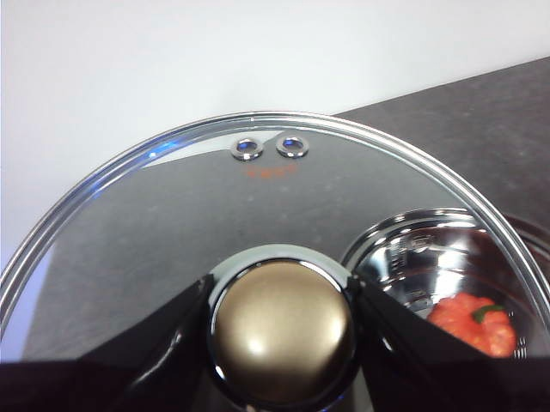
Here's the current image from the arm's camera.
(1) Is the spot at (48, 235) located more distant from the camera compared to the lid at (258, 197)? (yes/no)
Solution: No
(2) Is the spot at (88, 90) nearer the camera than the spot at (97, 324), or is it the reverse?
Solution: The spot at (97, 324)
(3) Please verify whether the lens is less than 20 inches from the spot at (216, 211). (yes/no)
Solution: No
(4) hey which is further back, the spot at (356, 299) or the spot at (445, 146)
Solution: The spot at (445, 146)
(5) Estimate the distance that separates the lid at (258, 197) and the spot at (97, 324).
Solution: 13.0 inches
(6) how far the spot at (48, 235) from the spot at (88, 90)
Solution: 25.7 inches
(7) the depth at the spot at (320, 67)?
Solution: 31.2 inches
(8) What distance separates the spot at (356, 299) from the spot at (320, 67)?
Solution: 29.5 inches
